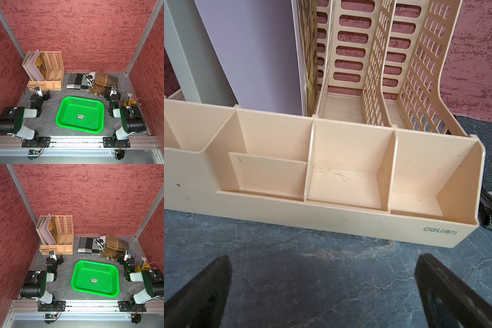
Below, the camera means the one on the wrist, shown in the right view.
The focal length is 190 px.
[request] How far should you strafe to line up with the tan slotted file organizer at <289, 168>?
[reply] 3.5 centimeters to the left.
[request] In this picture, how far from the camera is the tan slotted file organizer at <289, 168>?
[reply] 19.3 centimeters.
